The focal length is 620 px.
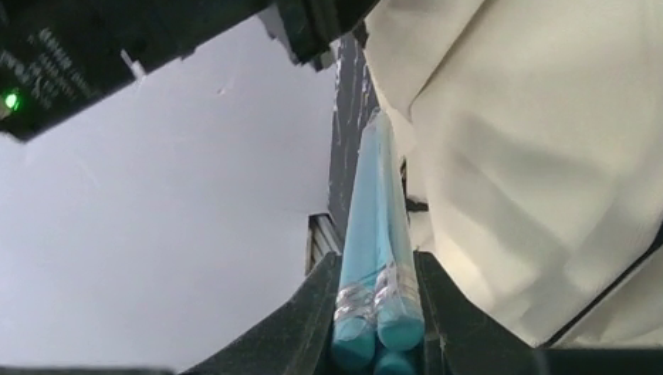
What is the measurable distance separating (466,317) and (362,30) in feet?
0.89

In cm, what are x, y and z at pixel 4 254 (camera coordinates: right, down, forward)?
(-37.1, 7.7, 73.6)

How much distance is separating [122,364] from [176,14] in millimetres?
723

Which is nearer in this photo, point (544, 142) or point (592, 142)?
point (592, 142)

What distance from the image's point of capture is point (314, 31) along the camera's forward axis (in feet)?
0.83

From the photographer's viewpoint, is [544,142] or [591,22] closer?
[591,22]

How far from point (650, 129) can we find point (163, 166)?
2.037 ft

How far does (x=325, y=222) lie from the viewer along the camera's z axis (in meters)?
0.79

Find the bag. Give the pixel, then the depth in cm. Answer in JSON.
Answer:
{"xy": [622, 51], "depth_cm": 20.1}

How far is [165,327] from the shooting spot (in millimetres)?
837

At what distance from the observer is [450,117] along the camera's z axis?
0.30m

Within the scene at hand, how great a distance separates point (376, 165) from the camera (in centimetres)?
18.5

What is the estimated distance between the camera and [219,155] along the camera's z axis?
741 mm

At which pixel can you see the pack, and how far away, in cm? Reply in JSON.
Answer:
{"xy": [374, 192], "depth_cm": 16.2}

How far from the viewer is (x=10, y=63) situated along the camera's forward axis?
0.21 metres

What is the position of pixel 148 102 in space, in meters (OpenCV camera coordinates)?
(-0.199, -0.093, 0.695)

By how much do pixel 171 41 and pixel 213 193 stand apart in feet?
1.79

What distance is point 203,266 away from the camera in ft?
2.65

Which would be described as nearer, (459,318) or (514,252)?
(459,318)
